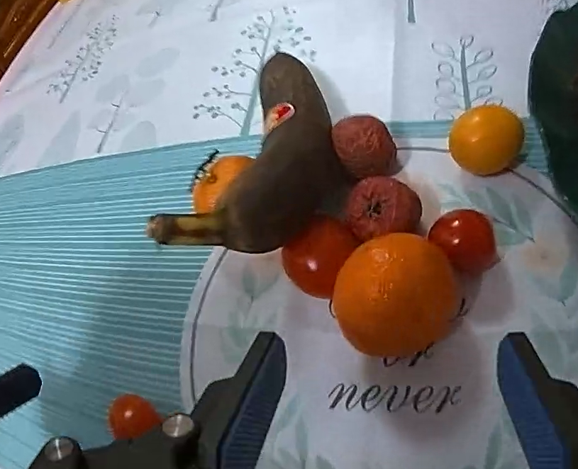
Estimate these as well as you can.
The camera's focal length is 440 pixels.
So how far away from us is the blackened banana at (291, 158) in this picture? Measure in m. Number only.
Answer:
0.17
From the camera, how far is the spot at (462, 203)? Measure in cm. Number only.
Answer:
18
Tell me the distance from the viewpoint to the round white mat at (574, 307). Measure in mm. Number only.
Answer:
146
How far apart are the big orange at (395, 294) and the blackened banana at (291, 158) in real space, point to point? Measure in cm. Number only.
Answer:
7
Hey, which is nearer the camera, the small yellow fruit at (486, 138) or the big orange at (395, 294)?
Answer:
big orange
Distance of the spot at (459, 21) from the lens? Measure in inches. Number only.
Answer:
9
